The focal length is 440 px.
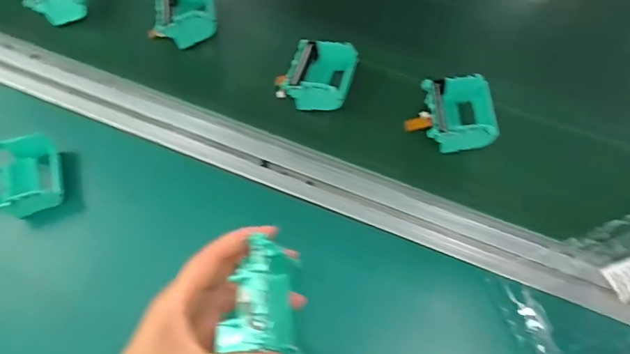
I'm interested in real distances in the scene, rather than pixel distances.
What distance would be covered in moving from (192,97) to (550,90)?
54.5 cm

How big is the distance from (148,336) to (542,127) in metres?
0.643

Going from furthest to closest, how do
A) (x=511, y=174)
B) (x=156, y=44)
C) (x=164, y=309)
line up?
1. (x=511, y=174)
2. (x=156, y=44)
3. (x=164, y=309)

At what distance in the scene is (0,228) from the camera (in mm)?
408

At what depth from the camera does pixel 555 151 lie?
66.6 centimetres

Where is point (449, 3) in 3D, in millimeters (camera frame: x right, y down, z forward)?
(234, -301, 756)

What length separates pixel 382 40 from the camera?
2.528 ft

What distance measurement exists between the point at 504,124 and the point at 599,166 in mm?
156

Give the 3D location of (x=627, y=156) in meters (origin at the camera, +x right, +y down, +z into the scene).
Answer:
(0.427, -0.028, 0.595)

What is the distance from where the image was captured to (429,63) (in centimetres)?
76.5

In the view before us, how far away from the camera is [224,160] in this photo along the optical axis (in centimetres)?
46.2

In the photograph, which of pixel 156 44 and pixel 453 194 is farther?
pixel 453 194

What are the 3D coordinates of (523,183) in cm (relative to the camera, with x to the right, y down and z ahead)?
(32.9, 1.0, 68.9)

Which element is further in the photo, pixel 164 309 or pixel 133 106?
pixel 133 106

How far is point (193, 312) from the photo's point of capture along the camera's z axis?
291 millimetres

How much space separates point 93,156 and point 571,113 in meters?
0.662

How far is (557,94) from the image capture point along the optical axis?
672 millimetres

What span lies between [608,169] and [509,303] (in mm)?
367

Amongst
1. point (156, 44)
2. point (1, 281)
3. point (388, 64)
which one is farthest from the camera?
point (388, 64)

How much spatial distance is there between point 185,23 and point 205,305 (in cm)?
31.2

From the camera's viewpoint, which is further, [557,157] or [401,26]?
[401,26]

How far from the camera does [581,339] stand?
1.161ft

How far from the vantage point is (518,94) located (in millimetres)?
711
